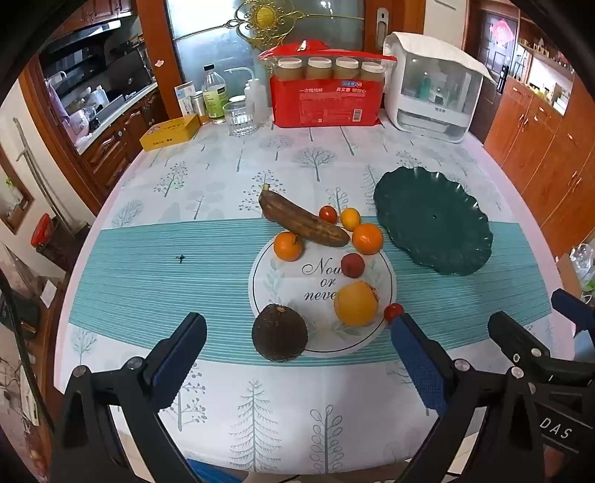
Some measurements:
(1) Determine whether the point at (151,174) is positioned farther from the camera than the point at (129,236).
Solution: yep
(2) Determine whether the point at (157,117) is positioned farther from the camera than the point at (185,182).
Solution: yep
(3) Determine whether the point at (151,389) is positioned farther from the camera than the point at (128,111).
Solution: nope
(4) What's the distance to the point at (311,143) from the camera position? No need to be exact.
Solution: The point at (311,143) sits about 493 mm away.
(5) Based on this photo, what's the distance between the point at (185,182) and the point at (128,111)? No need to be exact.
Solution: It comes to 1505 mm.
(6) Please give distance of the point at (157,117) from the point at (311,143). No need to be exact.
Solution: Around 1831 mm, point to point.
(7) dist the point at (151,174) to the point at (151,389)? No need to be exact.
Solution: Close to 585 mm.
